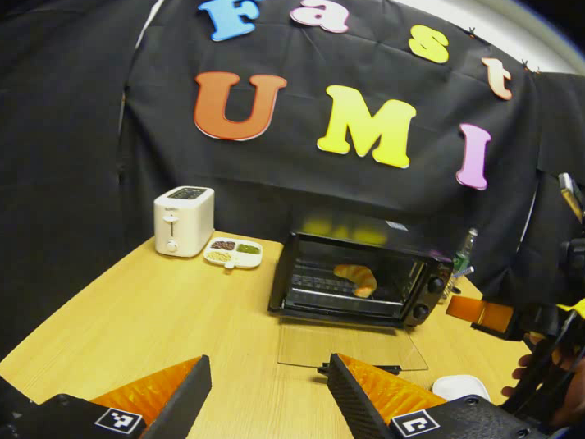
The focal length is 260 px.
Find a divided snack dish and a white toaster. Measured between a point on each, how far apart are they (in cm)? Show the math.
Divided snack dish: pixel (233, 253), depth ≈ 63.7 cm
White toaster: pixel (183, 221), depth ≈ 55.1 cm
Offset in the image plane ≈ 12.9 cm
Depth offset = 63.7 - 55.1 = 8.6 cm
Distance = √(offset in the image plane² + depth offset²) = √(12.9² + 8.6²) = 15.5 cm
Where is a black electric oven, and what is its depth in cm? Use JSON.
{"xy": [358, 276], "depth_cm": 50.7}
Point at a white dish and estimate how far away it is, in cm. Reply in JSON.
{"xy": [460, 387], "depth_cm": 29.8}
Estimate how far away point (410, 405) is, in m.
0.080
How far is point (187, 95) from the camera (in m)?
0.671
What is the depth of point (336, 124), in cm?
72.8
